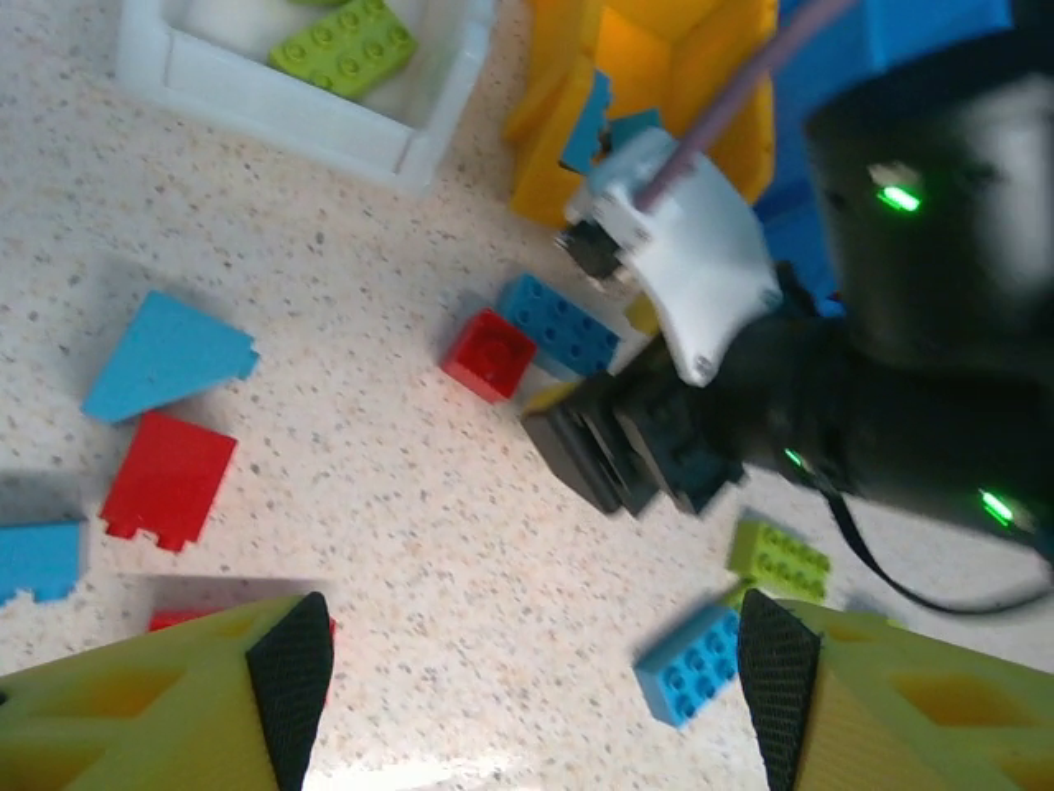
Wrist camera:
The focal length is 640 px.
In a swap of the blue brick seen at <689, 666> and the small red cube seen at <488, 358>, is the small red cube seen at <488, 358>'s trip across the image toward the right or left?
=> right
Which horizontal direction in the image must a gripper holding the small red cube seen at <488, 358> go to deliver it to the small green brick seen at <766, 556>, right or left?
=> right
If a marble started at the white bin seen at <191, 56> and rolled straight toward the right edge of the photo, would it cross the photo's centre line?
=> yes
